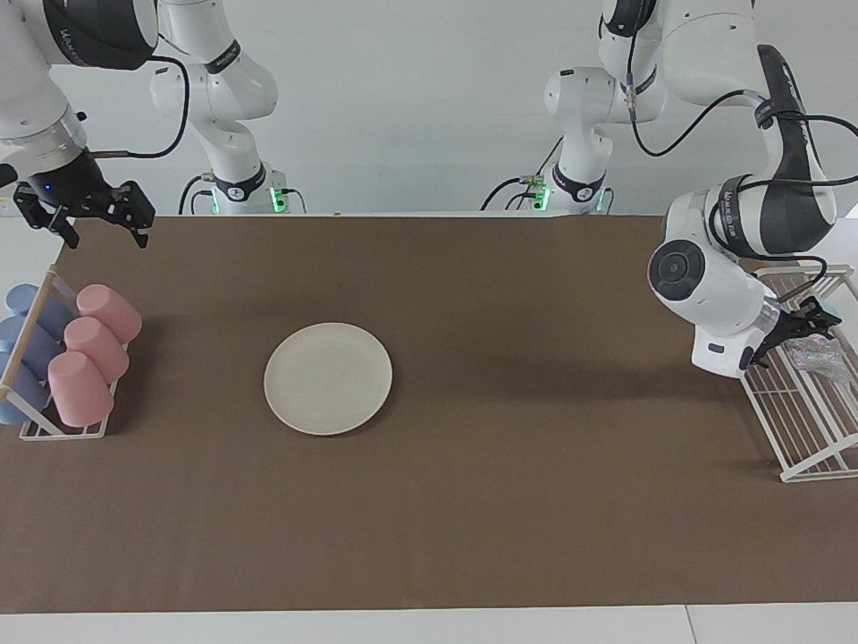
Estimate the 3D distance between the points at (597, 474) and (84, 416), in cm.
82.4
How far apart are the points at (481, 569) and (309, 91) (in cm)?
142.6
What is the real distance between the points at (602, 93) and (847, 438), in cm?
74.9
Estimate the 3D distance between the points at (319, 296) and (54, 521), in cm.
57.5
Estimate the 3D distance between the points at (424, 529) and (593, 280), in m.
0.615
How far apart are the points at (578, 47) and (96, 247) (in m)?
1.374
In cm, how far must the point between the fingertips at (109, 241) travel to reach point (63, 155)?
18.6
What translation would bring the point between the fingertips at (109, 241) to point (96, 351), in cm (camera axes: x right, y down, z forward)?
-8.9, 15.5, 12.3
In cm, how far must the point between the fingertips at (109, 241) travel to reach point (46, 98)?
23.8
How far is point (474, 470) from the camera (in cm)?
90.5
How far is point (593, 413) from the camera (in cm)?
97.0
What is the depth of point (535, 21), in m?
1.518
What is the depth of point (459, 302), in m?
1.108
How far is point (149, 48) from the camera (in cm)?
57.5
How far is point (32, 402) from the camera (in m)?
0.867
